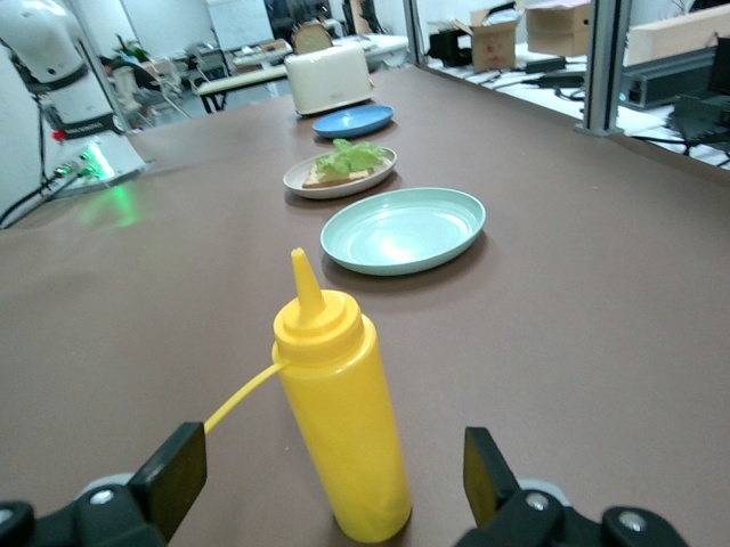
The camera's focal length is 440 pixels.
(1) Is the straight-line distance from the robot's fingertips to the plate at x=396, y=233 at most 68 cm?
Solution: yes
(2) Seen from the camera, does the plate at x=396, y=233 have to move closer or farther to get over to the yellow bottle?
Solution: closer
(3) With respect to the picture, does the plate at x=396, y=233 head down or up to reach the yellow bottle?
Solution: down
